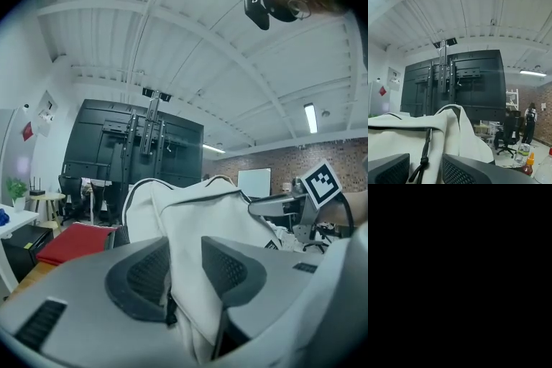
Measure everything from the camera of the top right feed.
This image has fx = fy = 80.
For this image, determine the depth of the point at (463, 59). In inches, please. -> 37.8 inches
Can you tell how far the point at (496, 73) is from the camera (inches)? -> 34.4 inches
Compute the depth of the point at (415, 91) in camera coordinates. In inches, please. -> 37.8 inches
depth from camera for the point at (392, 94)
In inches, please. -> 73.3 inches
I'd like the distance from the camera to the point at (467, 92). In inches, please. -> 33.4 inches
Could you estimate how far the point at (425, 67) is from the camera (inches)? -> 40.4 inches
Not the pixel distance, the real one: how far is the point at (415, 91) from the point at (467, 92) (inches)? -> 24.5 inches
